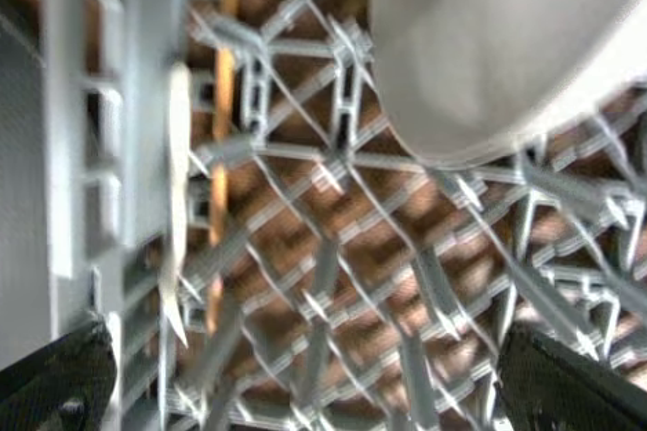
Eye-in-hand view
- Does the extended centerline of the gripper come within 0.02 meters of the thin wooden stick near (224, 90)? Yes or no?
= no
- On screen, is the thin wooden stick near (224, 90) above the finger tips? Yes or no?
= yes
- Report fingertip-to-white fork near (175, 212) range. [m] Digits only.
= 0.186
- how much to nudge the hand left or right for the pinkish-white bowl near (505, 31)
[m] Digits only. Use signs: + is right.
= +0.054
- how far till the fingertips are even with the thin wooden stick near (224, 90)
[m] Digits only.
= 0.171
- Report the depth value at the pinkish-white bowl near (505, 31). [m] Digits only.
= 0.122
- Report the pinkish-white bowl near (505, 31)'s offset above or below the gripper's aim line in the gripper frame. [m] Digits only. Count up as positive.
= +0.058
